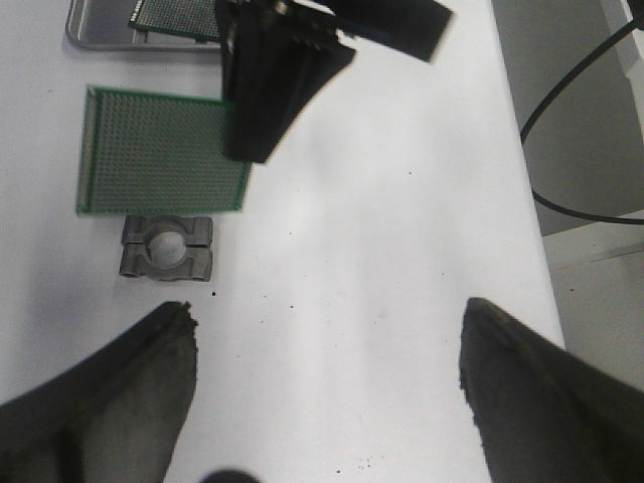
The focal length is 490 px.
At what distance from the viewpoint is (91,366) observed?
3.31 inches

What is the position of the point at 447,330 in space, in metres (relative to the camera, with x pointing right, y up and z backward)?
(0.076, -0.068, -0.302)

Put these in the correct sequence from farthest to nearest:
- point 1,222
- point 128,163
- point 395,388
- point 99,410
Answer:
point 1,222 → point 395,388 → point 128,163 → point 99,410

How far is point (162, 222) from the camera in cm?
30.9

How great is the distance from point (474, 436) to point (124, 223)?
246 millimetres

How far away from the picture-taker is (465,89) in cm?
37.1

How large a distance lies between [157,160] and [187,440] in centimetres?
15.4

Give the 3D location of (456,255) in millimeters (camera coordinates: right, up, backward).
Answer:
(87, -23, -320)

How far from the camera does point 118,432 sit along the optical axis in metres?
0.082

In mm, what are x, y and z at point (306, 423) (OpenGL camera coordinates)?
(-9, -115, -279)

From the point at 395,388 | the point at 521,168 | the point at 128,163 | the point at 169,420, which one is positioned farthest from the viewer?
the point at 521,168

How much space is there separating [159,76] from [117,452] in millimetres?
324

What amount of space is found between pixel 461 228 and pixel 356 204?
71mm

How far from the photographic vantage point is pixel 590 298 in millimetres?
657

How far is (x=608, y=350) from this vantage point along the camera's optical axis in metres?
0.619

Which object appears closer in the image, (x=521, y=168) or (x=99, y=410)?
(x=99, y=410)

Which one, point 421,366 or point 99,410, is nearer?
point 99,410

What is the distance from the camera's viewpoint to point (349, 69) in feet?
1.225

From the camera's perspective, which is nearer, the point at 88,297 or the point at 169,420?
the point at 169,420

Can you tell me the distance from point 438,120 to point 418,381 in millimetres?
183

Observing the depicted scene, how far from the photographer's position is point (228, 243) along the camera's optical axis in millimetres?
316

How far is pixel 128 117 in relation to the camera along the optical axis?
0.211m

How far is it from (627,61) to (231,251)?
1.160ft
